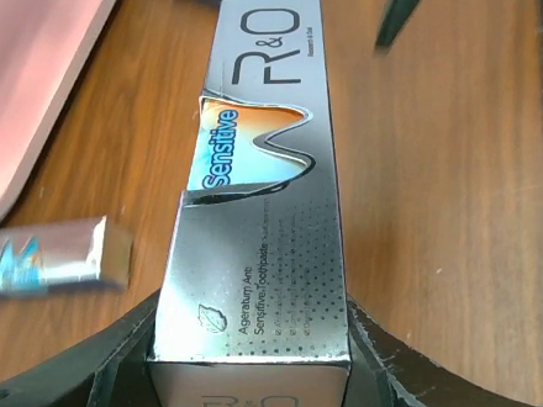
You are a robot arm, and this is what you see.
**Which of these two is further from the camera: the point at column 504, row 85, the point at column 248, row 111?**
point at column 504, row 85

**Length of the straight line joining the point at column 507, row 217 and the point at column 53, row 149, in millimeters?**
410

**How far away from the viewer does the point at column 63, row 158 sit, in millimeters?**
469

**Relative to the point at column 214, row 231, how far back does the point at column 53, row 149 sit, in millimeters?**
346

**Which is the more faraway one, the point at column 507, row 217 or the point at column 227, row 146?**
point at column 507, row 217

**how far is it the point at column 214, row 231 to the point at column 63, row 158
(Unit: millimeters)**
388

